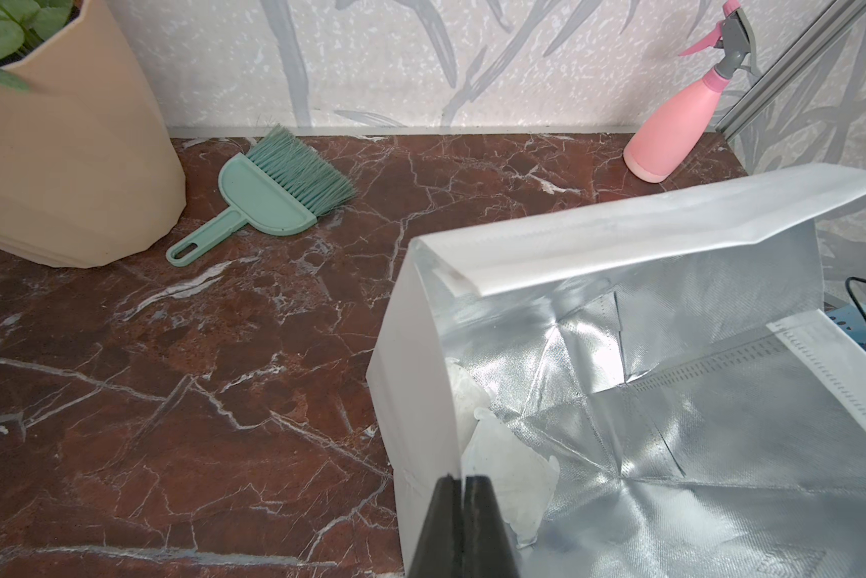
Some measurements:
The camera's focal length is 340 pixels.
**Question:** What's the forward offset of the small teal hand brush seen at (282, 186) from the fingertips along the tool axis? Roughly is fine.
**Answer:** 0.35 m

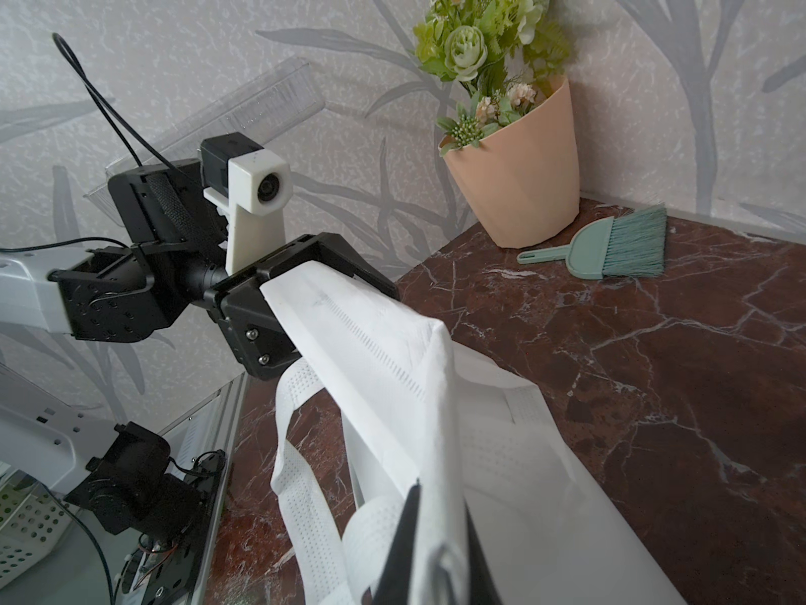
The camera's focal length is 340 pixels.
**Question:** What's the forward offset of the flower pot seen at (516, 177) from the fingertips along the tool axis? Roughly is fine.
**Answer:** 0.43 m

